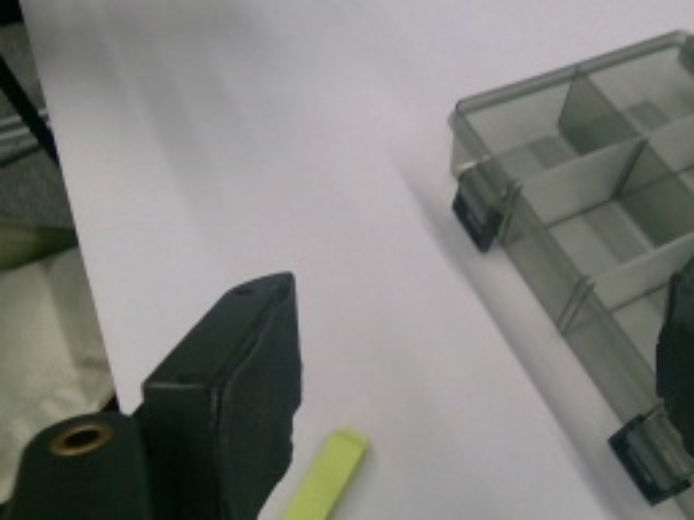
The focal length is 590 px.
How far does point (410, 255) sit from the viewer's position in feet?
0.838

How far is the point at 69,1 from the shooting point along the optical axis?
364 mm

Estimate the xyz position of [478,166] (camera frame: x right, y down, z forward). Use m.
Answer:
(0.054, -0.038, 0.235)

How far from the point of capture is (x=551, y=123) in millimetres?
278

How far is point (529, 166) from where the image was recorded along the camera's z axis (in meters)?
0.279

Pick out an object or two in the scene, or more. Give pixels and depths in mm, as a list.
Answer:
- stick (307,510): 192 mm

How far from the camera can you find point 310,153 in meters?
0.292

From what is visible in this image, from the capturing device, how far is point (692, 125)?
24.2 centimetres

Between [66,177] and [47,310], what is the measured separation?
85mm

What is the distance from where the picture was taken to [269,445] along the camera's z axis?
8.5 centimetres

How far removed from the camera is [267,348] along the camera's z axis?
85 millimetres

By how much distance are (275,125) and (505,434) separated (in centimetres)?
18.6

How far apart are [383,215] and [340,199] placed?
2.2 centimetres

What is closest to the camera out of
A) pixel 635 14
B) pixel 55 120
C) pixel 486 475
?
pixel 486 475

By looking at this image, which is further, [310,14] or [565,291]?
[310,14]

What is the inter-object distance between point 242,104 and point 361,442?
18.8 cm

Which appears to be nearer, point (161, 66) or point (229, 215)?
point (229, 215)

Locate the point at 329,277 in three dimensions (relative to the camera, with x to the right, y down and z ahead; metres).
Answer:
(-0.007, 0.008, 0.252)
